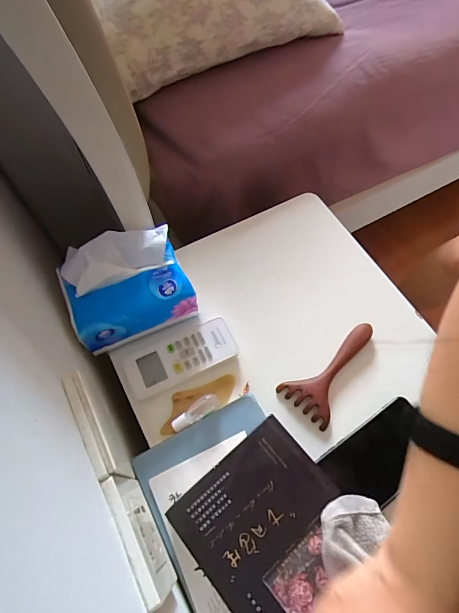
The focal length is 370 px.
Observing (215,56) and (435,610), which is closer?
(435,610)

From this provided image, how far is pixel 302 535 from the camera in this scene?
1.116 feet

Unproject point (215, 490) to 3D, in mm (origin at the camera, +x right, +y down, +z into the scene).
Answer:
(-13, 176, 354)

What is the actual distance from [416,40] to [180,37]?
1.403 feet

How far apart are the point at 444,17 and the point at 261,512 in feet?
2.848

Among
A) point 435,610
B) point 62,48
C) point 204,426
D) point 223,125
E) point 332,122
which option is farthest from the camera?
point 332,122

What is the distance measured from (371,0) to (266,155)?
1.355 ft

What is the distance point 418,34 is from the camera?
654 millimetres

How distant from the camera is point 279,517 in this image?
345 millimetres

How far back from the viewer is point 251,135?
539mm

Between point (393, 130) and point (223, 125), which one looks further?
point (393, 130)

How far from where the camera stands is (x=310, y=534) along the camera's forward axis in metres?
0.342

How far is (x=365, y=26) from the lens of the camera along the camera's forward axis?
0.655m

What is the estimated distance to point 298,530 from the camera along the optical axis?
1.119 ft

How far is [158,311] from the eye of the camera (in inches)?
16.45

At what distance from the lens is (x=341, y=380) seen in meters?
0.455

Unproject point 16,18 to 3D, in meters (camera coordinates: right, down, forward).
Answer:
(-0.151, -0.204, 0.262)

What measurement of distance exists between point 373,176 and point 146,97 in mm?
480

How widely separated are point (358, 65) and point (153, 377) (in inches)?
23.00

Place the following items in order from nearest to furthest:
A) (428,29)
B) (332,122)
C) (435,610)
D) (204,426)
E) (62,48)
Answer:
(435,610), (62,48), (204,426), (332,122), (428,29)

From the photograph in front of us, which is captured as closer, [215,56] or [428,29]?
[215,56]

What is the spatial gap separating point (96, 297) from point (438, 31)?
0.750 meters

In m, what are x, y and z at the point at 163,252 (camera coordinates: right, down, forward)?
(-0.075, -0.061, 0.418)
